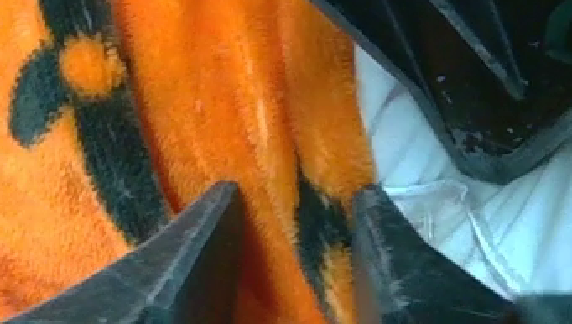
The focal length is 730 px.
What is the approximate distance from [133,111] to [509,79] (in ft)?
0.232

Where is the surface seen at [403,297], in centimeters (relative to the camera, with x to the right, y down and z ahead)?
(1.4, 1.6, 8.7)

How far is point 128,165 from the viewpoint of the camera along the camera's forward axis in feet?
0.456

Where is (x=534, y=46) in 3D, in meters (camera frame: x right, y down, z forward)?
(0.037, -0.017, 0.107)

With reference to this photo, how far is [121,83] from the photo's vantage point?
14.1 cm

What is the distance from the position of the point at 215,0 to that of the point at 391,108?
4.1 cm

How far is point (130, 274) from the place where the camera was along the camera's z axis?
9.8 centimetres

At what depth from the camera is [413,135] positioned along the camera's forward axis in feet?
0.472

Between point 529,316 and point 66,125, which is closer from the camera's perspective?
point 529,316

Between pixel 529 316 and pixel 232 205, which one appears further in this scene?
pixel 232 205

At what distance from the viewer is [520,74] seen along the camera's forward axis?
0.114 metres

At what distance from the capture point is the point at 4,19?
0.144 meters

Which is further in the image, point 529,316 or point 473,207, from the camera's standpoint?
point 473,207

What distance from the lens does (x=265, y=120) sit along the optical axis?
138mm

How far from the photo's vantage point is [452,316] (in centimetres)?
8.0

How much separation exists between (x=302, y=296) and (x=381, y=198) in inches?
0.94

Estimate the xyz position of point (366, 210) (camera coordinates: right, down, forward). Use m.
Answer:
(0.014, 0.008, 0.125)

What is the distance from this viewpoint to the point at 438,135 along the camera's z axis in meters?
0.139

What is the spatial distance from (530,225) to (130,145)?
0.076 meters

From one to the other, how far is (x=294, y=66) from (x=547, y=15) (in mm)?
54

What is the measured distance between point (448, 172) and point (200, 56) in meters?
0.054
